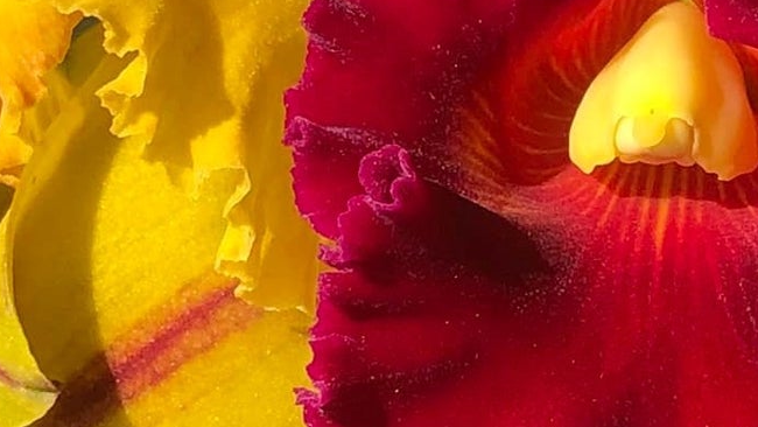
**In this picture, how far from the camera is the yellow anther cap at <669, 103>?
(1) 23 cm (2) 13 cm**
1

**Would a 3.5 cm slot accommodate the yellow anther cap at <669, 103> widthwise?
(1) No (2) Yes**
2

